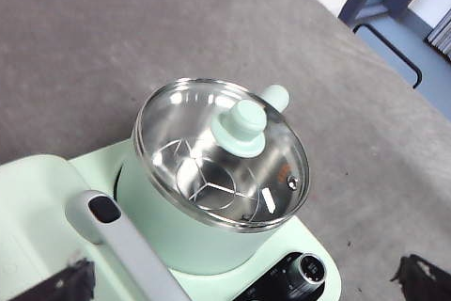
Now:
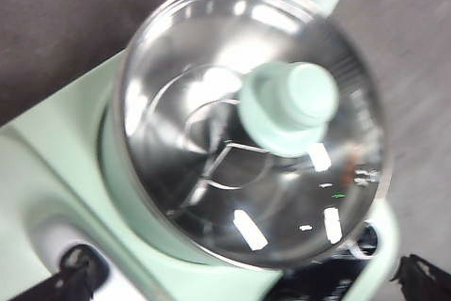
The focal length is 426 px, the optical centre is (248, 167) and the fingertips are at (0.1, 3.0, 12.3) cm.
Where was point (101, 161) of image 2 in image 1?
[116, 193]
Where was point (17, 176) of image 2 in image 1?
[66, 178]
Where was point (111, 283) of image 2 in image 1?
[120, 220]
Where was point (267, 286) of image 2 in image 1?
[231, 297]
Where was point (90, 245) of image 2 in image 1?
[109, 198]
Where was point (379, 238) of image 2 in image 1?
[324, 267]
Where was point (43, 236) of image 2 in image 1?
[79, 199]
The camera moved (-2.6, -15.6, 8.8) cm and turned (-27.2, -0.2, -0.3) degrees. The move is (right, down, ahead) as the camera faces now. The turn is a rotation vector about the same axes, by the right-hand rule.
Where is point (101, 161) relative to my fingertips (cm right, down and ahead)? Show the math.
In image 1: (116, 193)
Lens distortion: small
Without the rotation = (116, 193) rotated by (27.2, 0.2, 0.3) degrees = (106, -21)
Parallax in y = -21 − 161 = -182 px
Pixels from centre = -21 − 167 = -188 px
Depth = (focal length × move down − pixels from centre × move ahead) ÷ parallax = (426 × (-15.6) − (-188) × 8.8) ÷ (-182) = (-6645.6 − (-1654.4)) ÷ (-182) = -4991.2 ÷ (-182) = 27.4 cm
Right of the camera = (x − centre x) × depth ÷ focal length = (101 − 248) × 27.4 ÷ 426 = -9.5 cm
Down from the camera = (y − centre y) × depth ÷ focal length = (161 − 167) × 27.4 ÷ 426 = -0.4 cm
Offset = (right, down, depth) − fingertips = (-9.5, -0.4, 27.4) − (0.1, 3.0, 12.3) = (-9.6, -3.4, 15.1) cm
Between the fingers? no
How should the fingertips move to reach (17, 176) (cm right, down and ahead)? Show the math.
In image 1: (66, 178)
Lens distortion: small
Without the rotation = (66, 178) rotated by (27.2, 0.2, 0.3) degrees = (48, -39)
Parallax in y = -39 − 176 = -215 px
Pixels from centre = -39 − 167 = -206 px
Depth = (focal length × move down − pixels from centre × move ahead) ÷ parallax = (426 × (-15.6) − (-206) × 8.8) ÷ (-215) = (-6645.6 − (-1812.8)) ÷ (-215) = -4832.8 ÷ (-215) = 22.5 cm
Right of the camera = (x − centre x) × depth ÷ focal length = (17 − 248) × 22.5 ÷ 426 = -12.2 cm
Down from the camera = (y − centre y) × depth ÷ focal length = (176 − 167) × 22.5 ÷ 426 = 0.5 cm
Offset = (right, down, depth) − fingertips = (-12.2, 0.5, 22.5) − (0.1, 3.0, 12.3) = (-12.3, -2.5, 10.2) cm
Between the fingers? no
